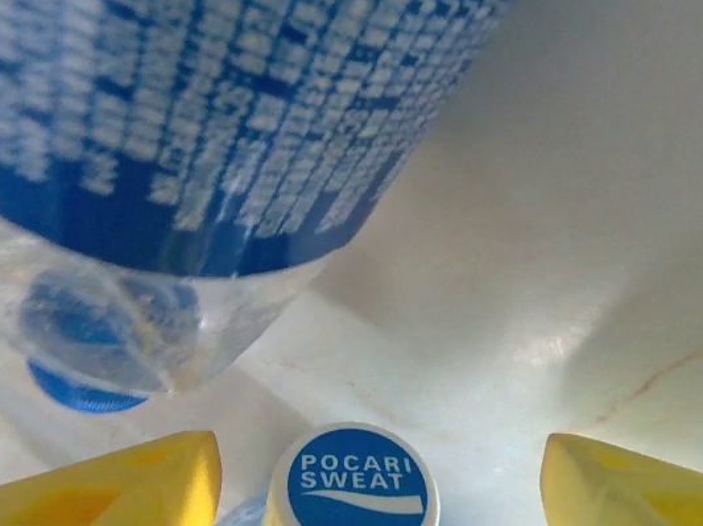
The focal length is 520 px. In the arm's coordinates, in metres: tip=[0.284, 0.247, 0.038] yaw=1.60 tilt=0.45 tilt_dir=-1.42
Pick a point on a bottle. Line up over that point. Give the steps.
Bottle: at (182, 127)
Going straight down, the gripper lands at: (427, 383)
Error right in the picture ≈ -0.001 m
Error up in the picture ≈ 0.066 m
Picture right, in the arm's axes = (cos(yaw), sin(yaw)) = (cos(1.60), sin(1.60)) = (-0.029, 1.000)
Picture up, in the arm's axes = (-sin(yaw), cos(yaw)) = (-1.000, -0.029)
Move = error right × picture right + error up × picture up = -0.001 × (-0.029, 1.000) + 0.066 × (-1.000, -0.029) = (-0.066, -0.003) m
Target = tip + move = (0.284, 0.247) + (-0.066, -0.003) = (0.218, 0.244) m
Length of the move = √((-0.066)² + (-0.003)²) = 0.066 m
Lined up before the move (within 0.02 m)? 0.066 ≥ 0.02, so no
